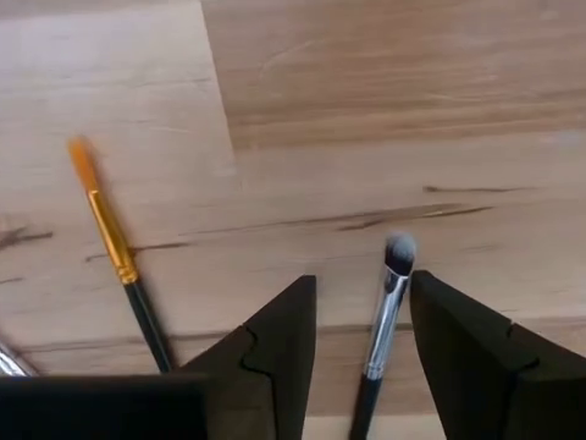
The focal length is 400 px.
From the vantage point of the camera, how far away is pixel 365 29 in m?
0.073

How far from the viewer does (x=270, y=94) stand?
0.082m

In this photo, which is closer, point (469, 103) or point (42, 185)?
point (469, 103)

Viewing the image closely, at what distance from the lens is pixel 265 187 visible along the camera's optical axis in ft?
0.305

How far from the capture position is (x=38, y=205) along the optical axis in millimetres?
104

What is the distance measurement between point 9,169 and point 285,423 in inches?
3.41

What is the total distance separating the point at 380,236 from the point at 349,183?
0.016 metres

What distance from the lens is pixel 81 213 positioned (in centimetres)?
10.4

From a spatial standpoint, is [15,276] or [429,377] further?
[15,276]

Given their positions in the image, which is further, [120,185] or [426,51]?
[120,185]

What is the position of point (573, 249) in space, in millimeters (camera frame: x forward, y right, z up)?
(90, 69, -7)

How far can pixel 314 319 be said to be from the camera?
9.3cm

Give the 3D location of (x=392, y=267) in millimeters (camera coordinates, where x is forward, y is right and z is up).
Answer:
(100, 26, -12)

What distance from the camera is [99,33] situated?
8.0cm

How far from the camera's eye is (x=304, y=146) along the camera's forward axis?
0.087m

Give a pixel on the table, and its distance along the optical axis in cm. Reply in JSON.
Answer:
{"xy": [447, 73], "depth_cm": 7.4}

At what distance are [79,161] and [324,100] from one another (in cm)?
5.8
